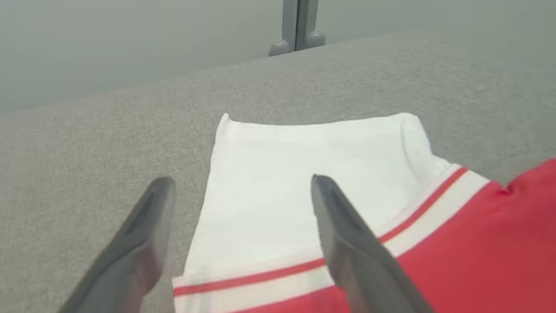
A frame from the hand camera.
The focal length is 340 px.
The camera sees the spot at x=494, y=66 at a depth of 29 cm.
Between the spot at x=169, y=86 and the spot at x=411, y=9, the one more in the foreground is the spot at x=169, y=86.
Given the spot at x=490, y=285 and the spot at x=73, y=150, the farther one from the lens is the spot at x=73, y=150.
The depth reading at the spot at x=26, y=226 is 17 cm.
